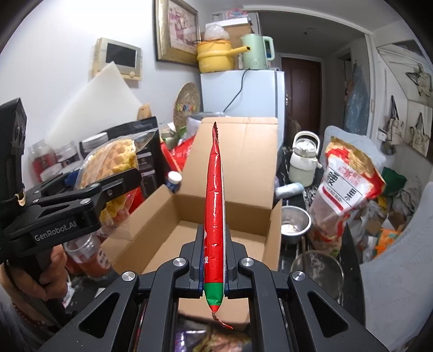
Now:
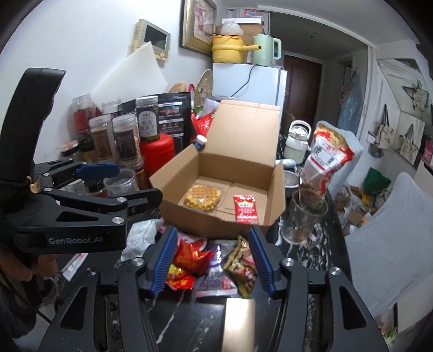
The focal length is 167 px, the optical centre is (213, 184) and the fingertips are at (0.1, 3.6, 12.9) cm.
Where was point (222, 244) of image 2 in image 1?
[188, 332]
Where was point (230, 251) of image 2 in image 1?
[199, 340]
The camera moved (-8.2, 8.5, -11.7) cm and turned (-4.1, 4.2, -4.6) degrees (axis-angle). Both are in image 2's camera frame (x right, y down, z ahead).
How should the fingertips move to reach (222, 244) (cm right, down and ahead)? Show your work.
Same point in image 1: (188, 332)
Lens distortion: too large to triangulate
Estimated depth ≈ 29.7 cm
Right of the camera ≈ 1.7 cm
Down from the camera ≈ 11.1 cm
From the fingertips = (right, down, depth) - fingertips = (1.7, 11.1, 29.7) - (0.1, 3.6, 12.9) = (1.6, 7.5, 16.8) cm
Would closing now pinch that exact spot? no
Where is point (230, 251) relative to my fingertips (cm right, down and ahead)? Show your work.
Same point in image 1: (199, 340)
Lens distortion: too large to triangulate
Estimated depth ≈ 28.6 cm
Right of the camera ≈ 3.3 cm
Down from the camera ≈ 12.0 cm
From the fingertips = (right, down, depth) - fingertips = (3.3, 12.0, 28.6) - (0.1, 3.6, 12.9) = (3.2, 8.4, 15.7) cm
Would closing now pinch that exact spot? no
